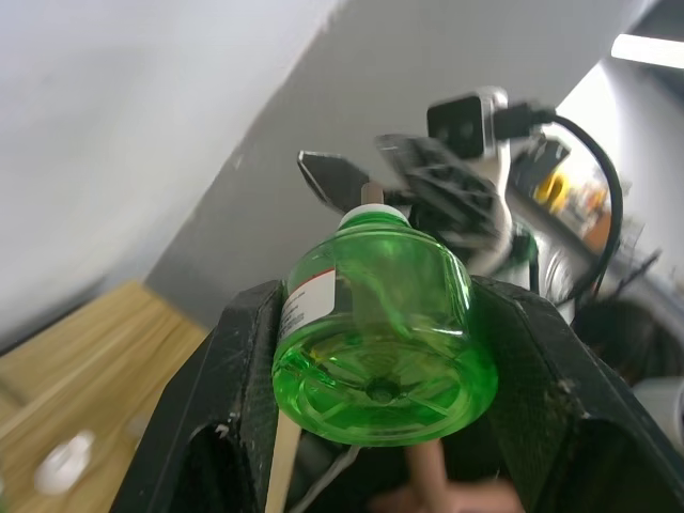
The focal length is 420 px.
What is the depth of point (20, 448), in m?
0.308
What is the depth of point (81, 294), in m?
0.544
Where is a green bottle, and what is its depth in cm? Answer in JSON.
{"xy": [381, 363], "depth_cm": 7.8}
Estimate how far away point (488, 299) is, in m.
0.084
